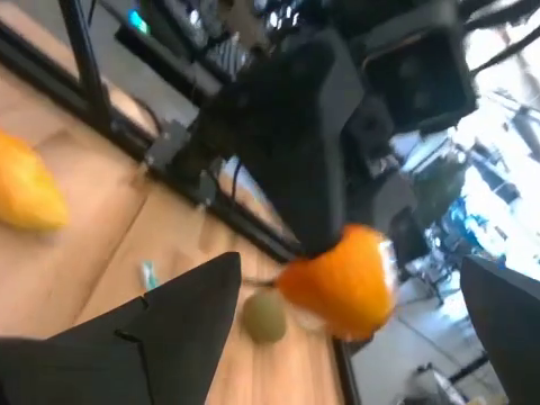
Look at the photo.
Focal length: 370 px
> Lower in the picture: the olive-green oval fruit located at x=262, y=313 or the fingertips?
the olive-green oval fruit located at x=262, y=313
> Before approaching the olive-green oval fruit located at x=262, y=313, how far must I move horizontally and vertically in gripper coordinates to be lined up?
3.6 inches left and 9.8 inches down
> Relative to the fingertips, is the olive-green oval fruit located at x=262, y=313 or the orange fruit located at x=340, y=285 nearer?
the orange fruit
